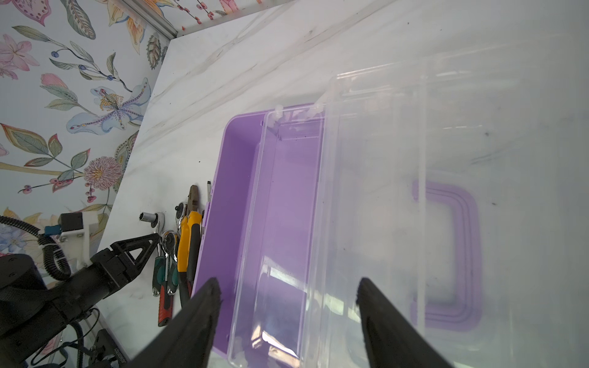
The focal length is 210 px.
1. Checking alignment with the purple handle located at (462, 255): does the arm go left or right?
right
2. How far forward along the gripper's pointing direction does the purple handle located at (462, 255) sit relative to the gripper's fingertips, in mm? A rough figure will do. Say it as you would aloud.
seventy-nine millimetres
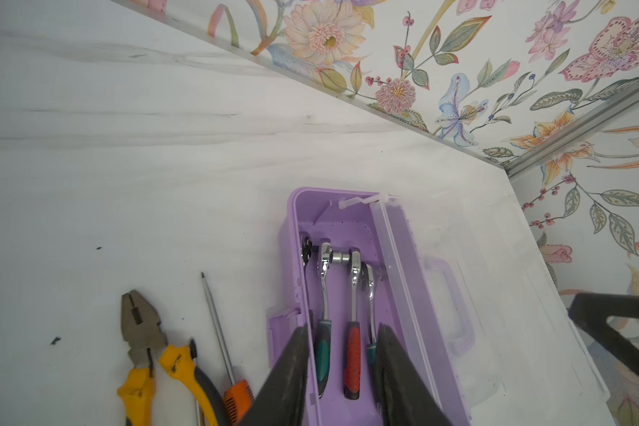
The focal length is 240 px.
3. Checking alignment with the purple C-shaped handle located at (464, 307): does the arm go left or right?
right
4. How far forward along the gripper's pointing direction does the purple C-shaped handle located at (464, 307) sit relative to the gripper's fingertips, in mm? A rough figure will do. Say it as you would aloud.
two hundred twelve millimetres
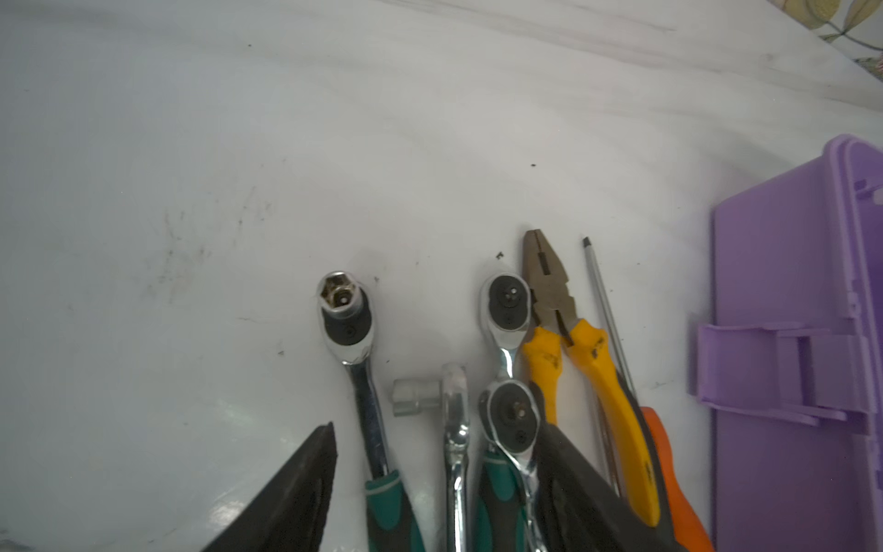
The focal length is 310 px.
5. Checking alignment with the pliers located at (594, 358): does the arm go left or right?
right
6. How far forward along the gripper's pointing direction does the pliers located at (594, 358) sit relative to the gripper's fingertips, in mm? A rough figure will do. Say it as you would aloud.
sixty-five millimetres
